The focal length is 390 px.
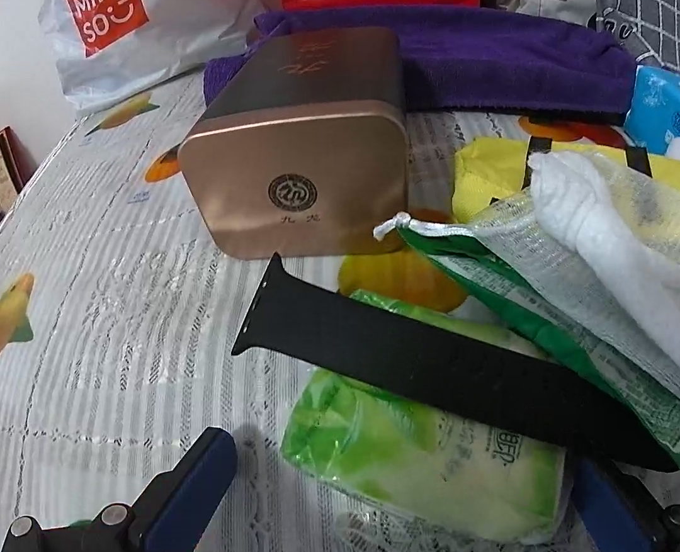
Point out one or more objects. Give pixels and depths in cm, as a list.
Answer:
- green tissue pack [421, 451]: 8.5 cm
- purple towel [498, 61]: 20.2 cm
- green packet [592, 362]: 8.3 cm
- long black watch strap [440, 376]: 9.4 cm
- copper tin [302, 150]: 12.3 cm
- yellow cloth [498, 168]: 13.6 cm

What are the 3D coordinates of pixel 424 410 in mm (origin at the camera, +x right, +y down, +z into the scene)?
(21, 34, 91)

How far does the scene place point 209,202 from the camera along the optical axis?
0.141m

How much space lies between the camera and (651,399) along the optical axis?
0.230 ft

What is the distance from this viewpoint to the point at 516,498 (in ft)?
0.247

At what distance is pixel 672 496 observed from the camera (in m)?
0.075

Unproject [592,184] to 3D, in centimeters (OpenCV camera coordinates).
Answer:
(7.3, -3.0, 9.5)

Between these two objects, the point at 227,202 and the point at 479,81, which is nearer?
the point at 227,202

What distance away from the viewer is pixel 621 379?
3.00 inches

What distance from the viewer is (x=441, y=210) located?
0.558 feet

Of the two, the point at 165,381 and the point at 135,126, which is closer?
the point at 165,381

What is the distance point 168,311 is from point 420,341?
0.109m

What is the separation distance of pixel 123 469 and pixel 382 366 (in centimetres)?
10.1

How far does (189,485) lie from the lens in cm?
8.0

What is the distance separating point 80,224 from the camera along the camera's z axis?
0.699ft

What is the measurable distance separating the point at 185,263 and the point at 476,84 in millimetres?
196

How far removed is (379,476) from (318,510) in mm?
30

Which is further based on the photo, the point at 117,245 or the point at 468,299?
the point at 117,245
